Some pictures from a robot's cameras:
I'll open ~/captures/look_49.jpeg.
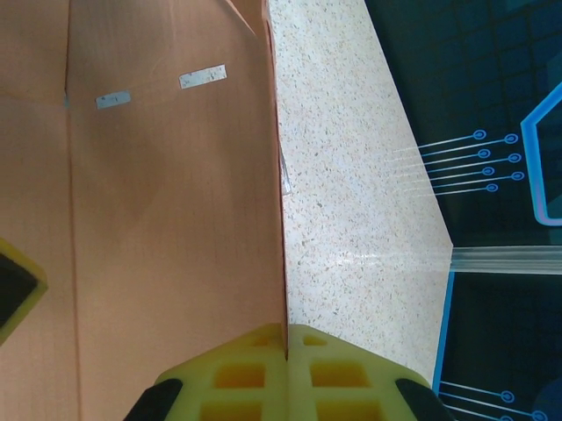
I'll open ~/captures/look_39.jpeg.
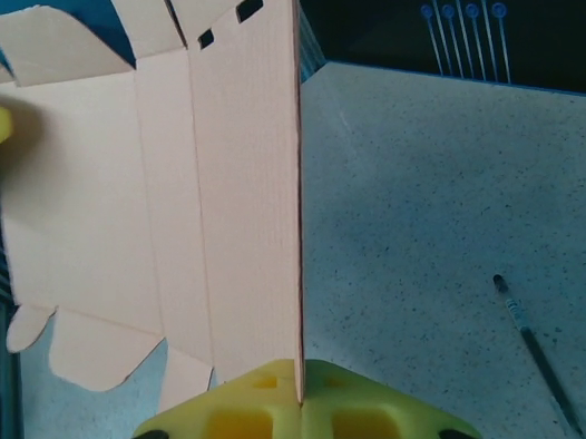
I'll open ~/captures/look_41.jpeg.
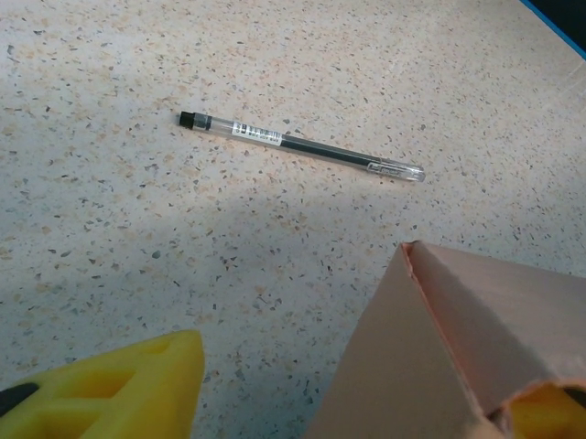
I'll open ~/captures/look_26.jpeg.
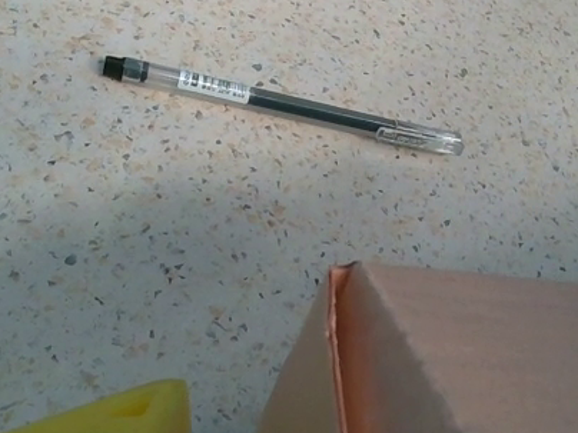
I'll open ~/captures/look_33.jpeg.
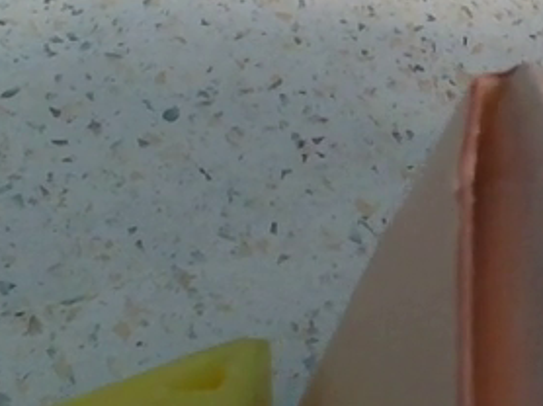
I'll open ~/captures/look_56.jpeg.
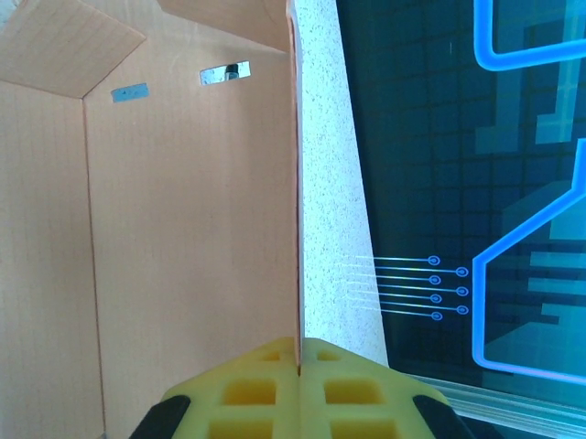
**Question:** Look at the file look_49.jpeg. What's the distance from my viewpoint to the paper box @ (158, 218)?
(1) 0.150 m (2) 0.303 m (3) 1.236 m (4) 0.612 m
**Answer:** 1

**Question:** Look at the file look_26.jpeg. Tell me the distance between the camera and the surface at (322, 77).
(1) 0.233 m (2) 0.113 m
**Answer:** 1

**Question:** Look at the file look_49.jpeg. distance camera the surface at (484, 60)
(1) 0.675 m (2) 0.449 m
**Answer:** 2

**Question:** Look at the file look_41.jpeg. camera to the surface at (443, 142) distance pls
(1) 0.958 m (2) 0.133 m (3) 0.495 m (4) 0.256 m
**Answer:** 4

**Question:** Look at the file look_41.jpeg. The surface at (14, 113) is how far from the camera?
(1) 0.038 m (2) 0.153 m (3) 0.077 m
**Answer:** 2

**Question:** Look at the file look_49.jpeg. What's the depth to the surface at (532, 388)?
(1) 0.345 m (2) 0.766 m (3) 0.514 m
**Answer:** 3

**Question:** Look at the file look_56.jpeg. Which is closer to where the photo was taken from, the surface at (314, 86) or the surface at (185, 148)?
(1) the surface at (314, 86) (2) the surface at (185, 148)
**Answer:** 2

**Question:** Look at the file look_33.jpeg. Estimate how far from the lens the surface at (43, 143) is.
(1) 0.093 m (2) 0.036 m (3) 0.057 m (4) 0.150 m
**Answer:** 4

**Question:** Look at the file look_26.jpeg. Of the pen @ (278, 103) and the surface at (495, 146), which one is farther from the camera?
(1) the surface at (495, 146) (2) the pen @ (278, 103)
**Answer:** 1

